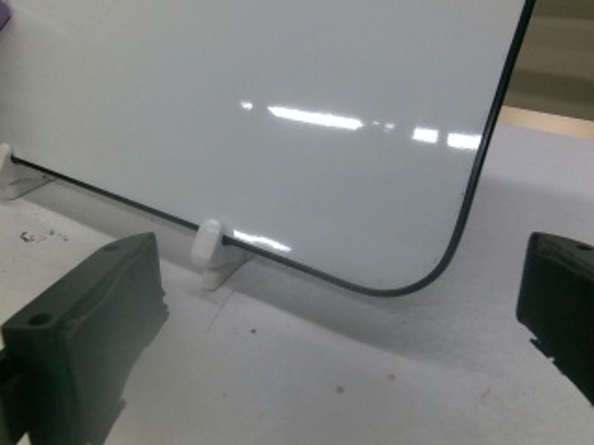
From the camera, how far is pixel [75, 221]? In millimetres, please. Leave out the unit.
248
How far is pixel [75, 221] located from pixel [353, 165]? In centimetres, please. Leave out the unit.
17.9
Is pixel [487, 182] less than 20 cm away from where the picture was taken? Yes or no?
No.
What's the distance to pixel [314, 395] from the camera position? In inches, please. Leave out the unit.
6.2
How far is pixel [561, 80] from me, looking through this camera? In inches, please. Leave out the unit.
41.4
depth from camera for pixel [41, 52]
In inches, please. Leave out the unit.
9.9
